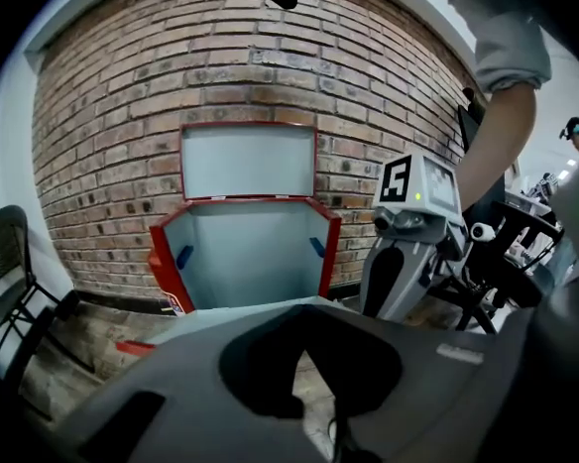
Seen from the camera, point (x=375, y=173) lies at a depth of 0.467 m.
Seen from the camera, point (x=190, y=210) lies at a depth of 0.363 m.
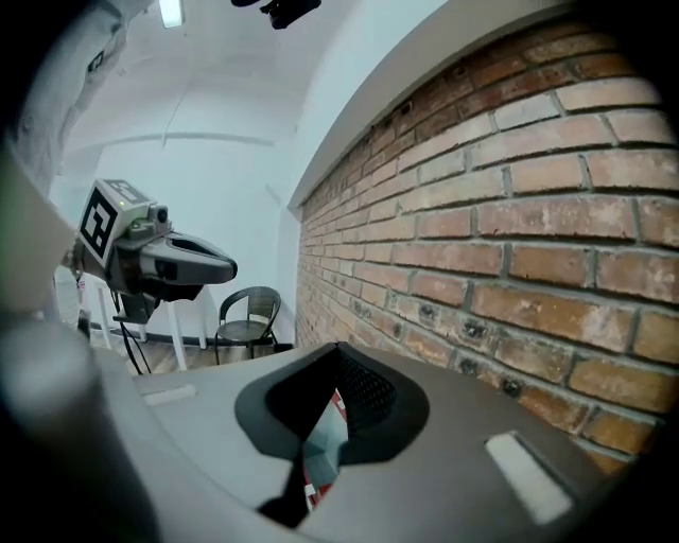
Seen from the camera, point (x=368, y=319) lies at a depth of 0.450 m.
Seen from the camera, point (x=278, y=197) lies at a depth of 1.414 m.
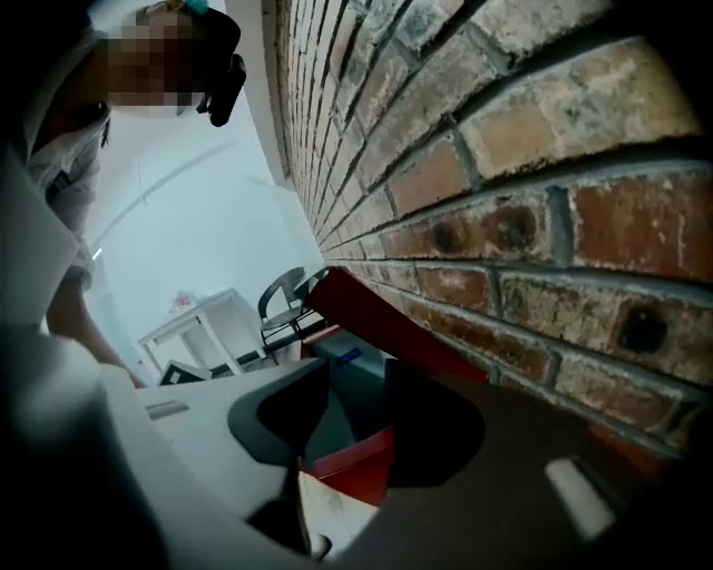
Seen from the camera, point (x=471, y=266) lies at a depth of 0.141 m.
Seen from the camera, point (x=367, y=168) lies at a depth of 0.230 m.
